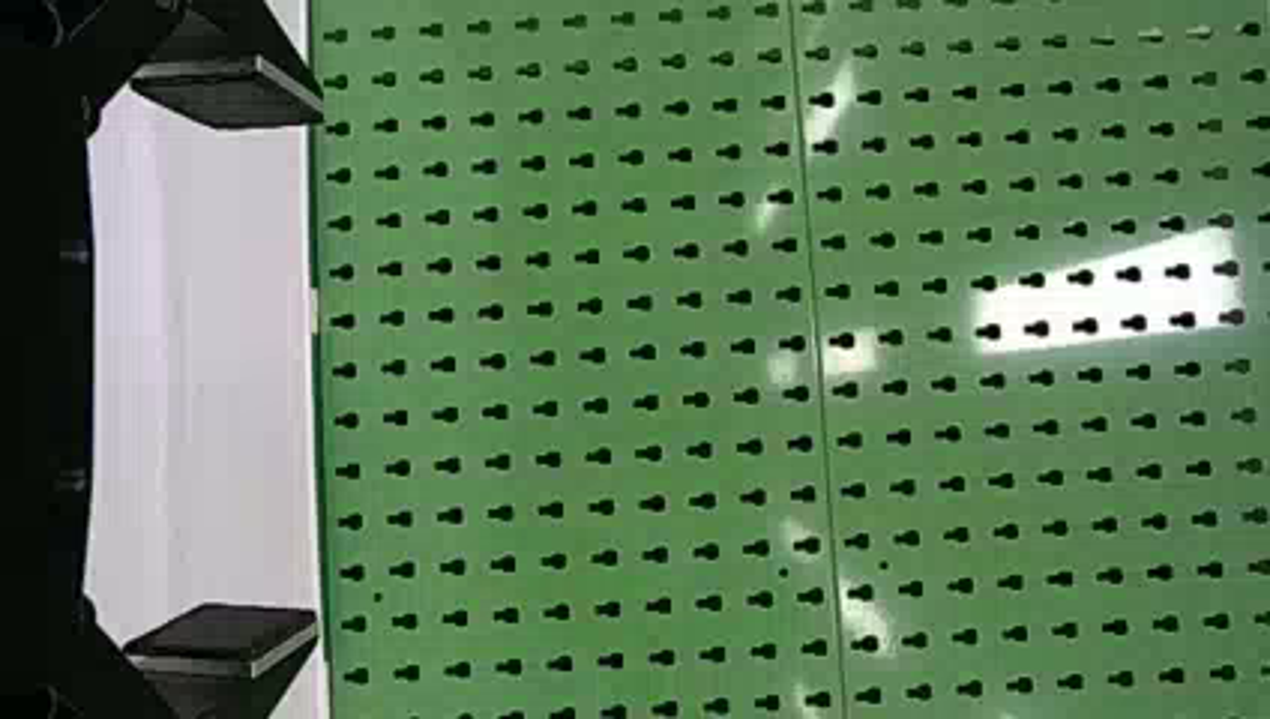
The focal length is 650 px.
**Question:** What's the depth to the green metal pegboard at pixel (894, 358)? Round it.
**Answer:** It's roughly 68 cm from the lens.

